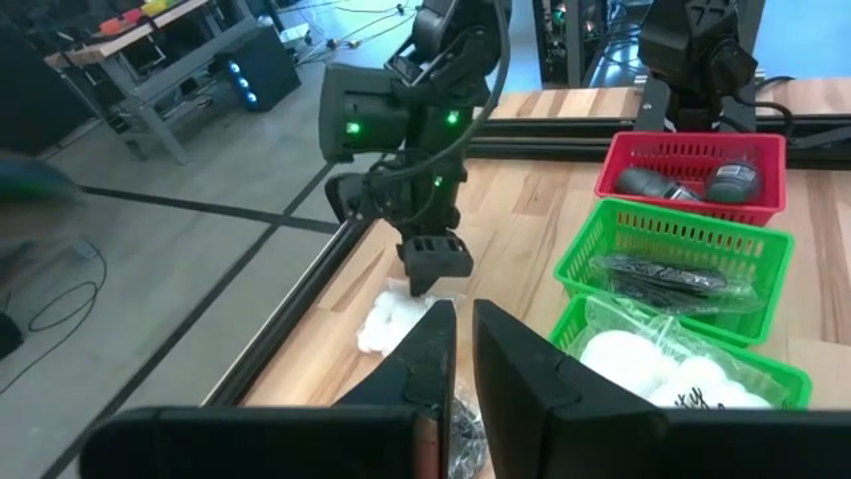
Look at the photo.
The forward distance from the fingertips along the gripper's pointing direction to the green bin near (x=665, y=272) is 21 cm.
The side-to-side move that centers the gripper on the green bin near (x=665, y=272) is 17 cm right.
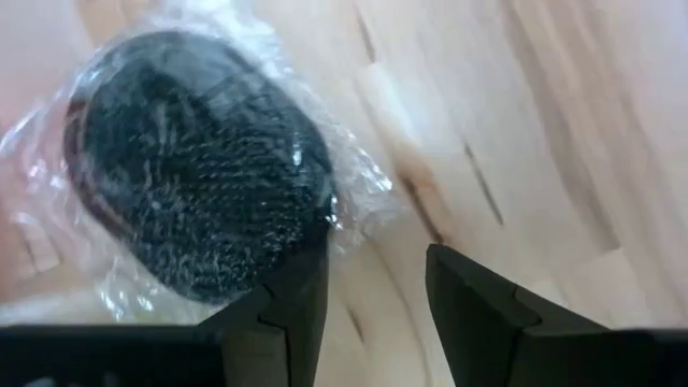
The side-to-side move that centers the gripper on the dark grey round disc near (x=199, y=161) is 6 cm left.
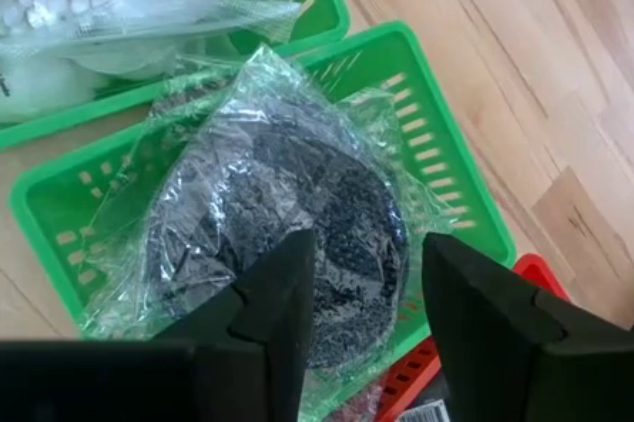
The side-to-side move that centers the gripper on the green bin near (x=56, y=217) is 9 cm left.
